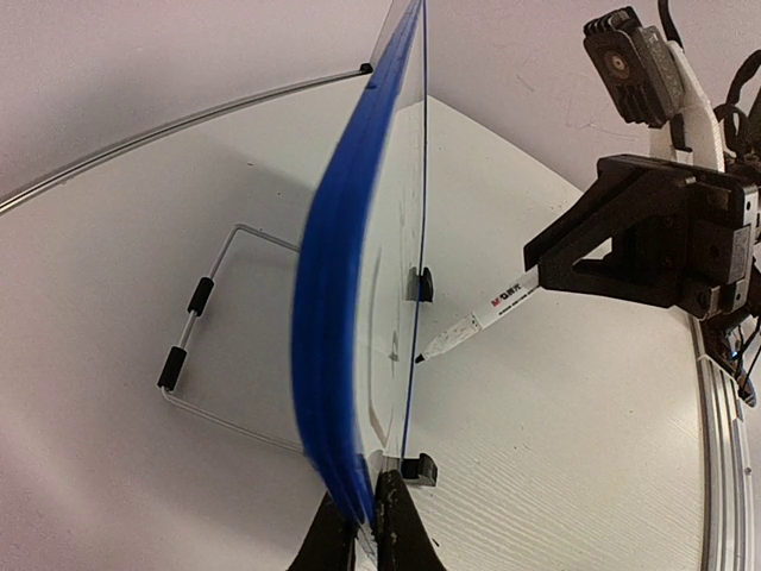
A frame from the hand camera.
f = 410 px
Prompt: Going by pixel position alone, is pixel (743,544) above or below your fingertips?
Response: below

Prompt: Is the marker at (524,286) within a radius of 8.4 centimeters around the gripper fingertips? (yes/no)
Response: no

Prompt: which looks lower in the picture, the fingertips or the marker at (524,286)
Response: the fingertips

